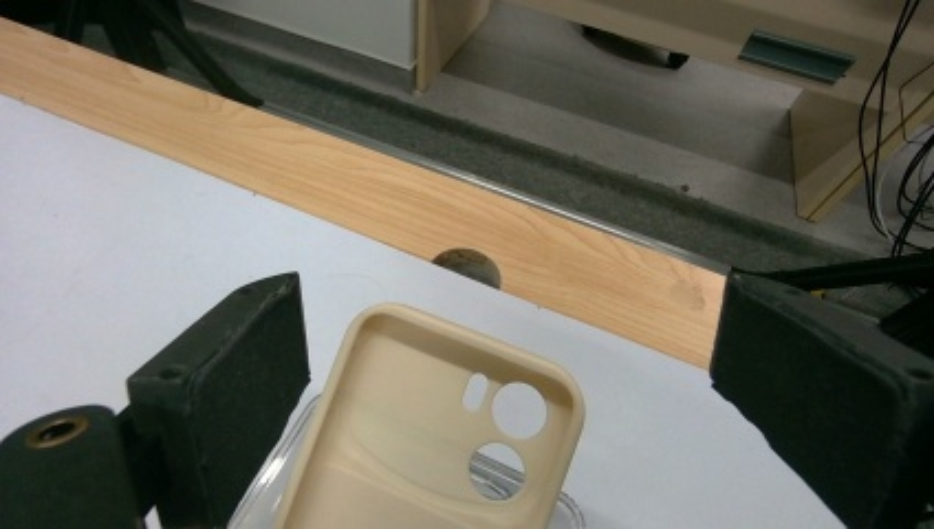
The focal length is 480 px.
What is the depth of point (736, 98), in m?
1.66
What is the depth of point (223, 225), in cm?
30.1
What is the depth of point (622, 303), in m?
0.32
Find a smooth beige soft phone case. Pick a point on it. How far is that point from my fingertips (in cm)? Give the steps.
Where the fingertips would meet: pixel (503, 300), depth ≈ 11.2 cm
Smooth beige soft phone case: pixel (430, 452), depth ≈ 16.0 cm
Ahead = object depth − fingertip depth = 16.0 − 11.2 = 4.8 cm
Right of the fingertips ≈ -2.1 cm
Down from the fingertips ≈ 5.5 cm
Distance = √(ahead² + right² + down²) = √(4.8² + (-2.1)² + 5.5²) = 7.6 cm
